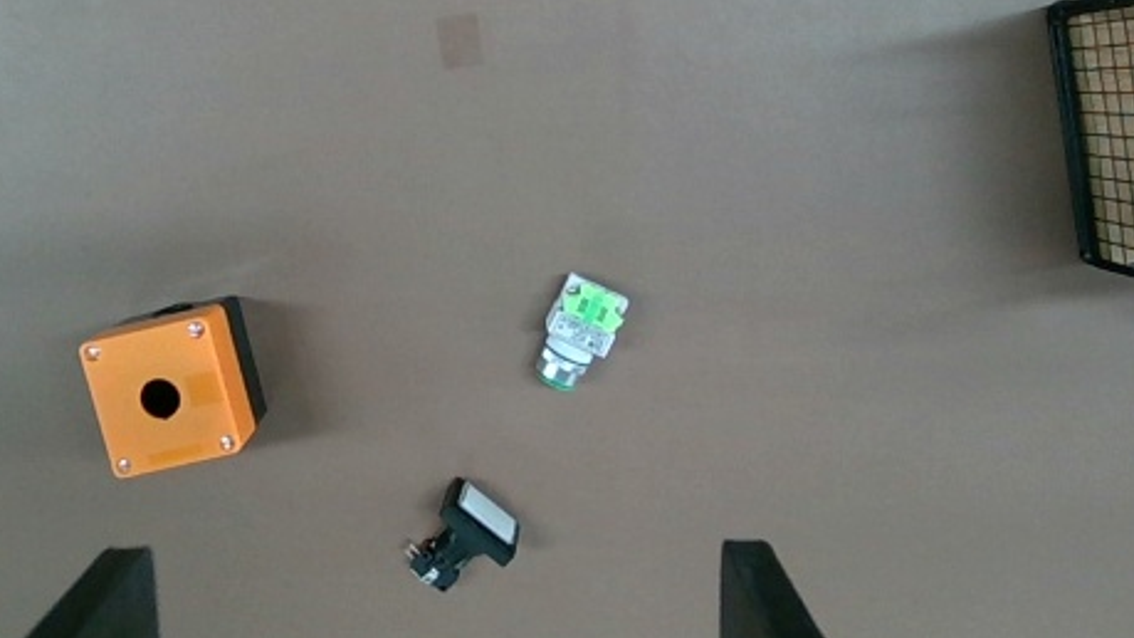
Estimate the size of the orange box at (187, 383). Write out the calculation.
True span ≈ 8.5 cm
Endpoints: (96, 408), (253, 366)
Apparent span = sqrt((253 - 96)^2 + (408 - 366)^2) = 163 px
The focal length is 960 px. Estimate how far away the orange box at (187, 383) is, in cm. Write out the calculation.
Distance = focal length * true span / apparent span = 960 * 8.5 / 163 = 50.1 cm
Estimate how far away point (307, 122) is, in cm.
55.8
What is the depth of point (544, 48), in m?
0.557
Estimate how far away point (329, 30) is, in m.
0.553
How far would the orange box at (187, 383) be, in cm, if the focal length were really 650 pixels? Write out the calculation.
Distance = focal length * true span / apparent span = 650 * 8.5 / 163 = 33.9 cm
